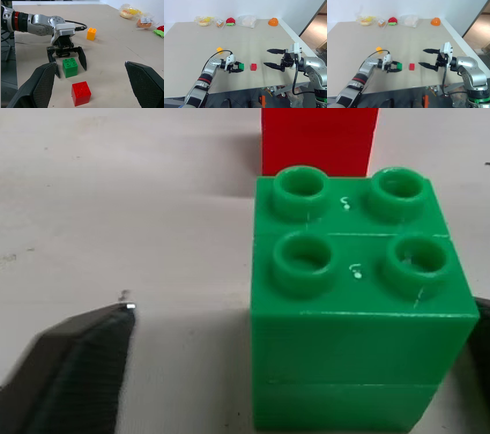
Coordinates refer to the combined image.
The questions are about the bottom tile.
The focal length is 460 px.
How wide does the hand have to open to take the green cube at (361, 309)? Report lengths in centimeters. Roughly is fine. Tell me briefly.

The width of the green cube at (361, 309) is 3 cm.

Along its longest axis, how long is the green cube at (361, 309)? Report lengths in centimeters. Roughly is fine. Tell me briefly.

A ruler laid along the green cube at (361, 309) would read about 5 cm.

how far away is the green cube at (361, 309) from the camera in this shot
Report lengths in centimeters. Roughly is fine. Tell me briefly.

The green cube at (361, 309) has a depth from the camera of 7 cm.

